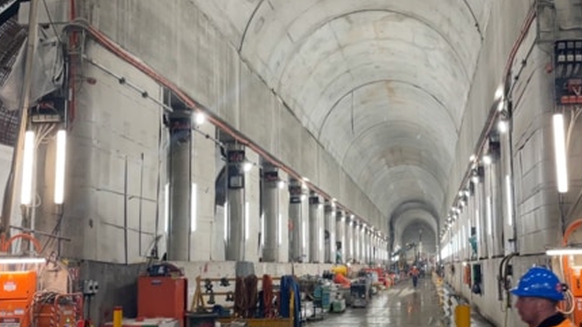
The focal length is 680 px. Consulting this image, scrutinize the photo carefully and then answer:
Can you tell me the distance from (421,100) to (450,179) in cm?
1095

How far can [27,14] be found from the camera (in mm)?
12524

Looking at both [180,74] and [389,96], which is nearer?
[180,74]

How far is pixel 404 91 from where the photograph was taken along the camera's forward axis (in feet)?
107

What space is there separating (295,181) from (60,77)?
1789 centimetres

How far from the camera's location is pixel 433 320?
20.4 m

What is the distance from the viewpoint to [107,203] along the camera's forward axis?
498 inches

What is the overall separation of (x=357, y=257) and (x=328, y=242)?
1334 centimetres

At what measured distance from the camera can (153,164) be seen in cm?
1481

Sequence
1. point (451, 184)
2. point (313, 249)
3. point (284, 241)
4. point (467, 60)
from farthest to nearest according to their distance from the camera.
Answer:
point (451, 184), point (313, 249), point (284, 241), point (467, 60)

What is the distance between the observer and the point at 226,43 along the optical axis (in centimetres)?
1973

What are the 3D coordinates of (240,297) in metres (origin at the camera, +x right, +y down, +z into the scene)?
(-1.14, 3.04, 15.35)

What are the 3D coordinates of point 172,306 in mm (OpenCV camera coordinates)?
(-2177, 2635, 12614)

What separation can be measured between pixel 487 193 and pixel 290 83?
952cm

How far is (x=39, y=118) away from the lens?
1210 centimetres

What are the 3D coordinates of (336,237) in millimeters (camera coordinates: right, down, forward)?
(2681, 4356, 39778)

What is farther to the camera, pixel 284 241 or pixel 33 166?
pixel 284 241

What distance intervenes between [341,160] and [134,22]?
27.8 metres

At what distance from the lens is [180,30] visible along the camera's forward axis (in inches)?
647

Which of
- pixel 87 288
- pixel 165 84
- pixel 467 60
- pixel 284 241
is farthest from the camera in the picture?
pixel 284 241

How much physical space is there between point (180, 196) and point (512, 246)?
26.2ft

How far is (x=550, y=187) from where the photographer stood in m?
10.5

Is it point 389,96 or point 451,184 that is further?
point 451,184
